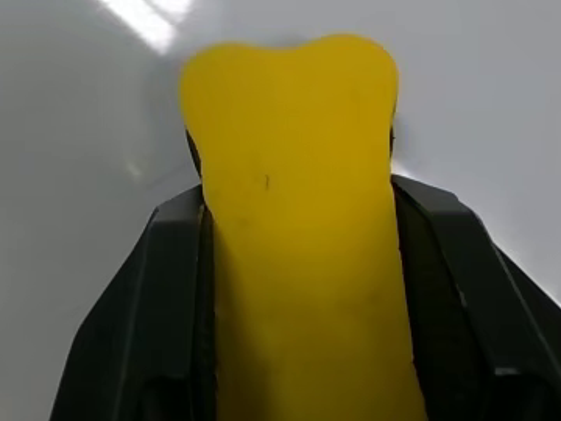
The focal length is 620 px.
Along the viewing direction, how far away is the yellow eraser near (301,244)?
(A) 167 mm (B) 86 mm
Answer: (B) 86 mm
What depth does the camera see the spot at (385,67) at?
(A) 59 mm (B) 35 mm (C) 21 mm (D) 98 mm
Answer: (D) 98 mm
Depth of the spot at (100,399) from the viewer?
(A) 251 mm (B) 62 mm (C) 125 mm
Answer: (B) 62 mm
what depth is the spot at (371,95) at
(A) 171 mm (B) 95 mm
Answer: (B) 95 mm
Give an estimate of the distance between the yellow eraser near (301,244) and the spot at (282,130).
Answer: 18 mm
